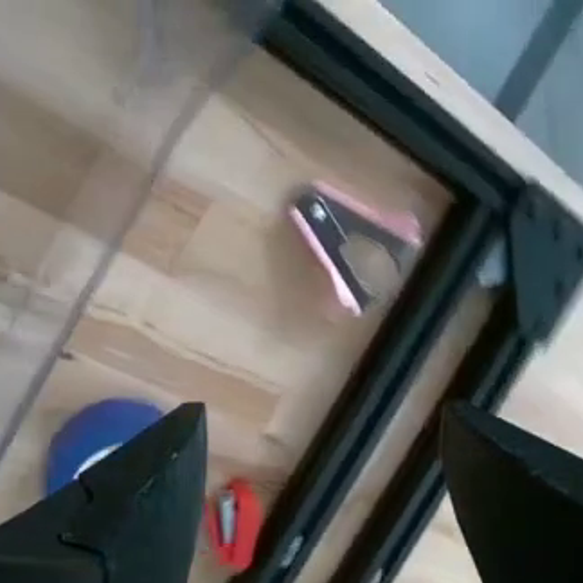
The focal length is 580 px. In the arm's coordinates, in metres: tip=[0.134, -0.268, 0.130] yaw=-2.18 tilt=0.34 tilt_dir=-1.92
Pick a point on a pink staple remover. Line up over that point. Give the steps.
Pink staple remover: pixel (331, 218)
Where the gripper would land: (191, 278)
Gap right in the picture ≈ 0.059 m
Gap up in the picture ≈ 0.024 m
Picture right, in the arm's axes = (cos(yaw), sin(yaw)) = (cos(-2.18), sin(-2.18)) = (-0.572, -0.820)
Picture up, in the arm's axes = (-sin(yaw), cos(yaw)) = (0.820, -0.572)
Move = gap right × picture right + gap up × picture up = 0.059 × (-0.572, -0.820) + 0.024 × (0.820, -0.572) = (-0.014, -0.062) m
New position = tip + move = (0.134, -0.268) + (-0.014, -0.062) = (0.120, -0.330) m
Length of the move = √((-0.014)² + (-0.062)²) = 0.064 m
Lined up to begin with (within 0.02 m)? 0.064 ≥ 0.02, so no
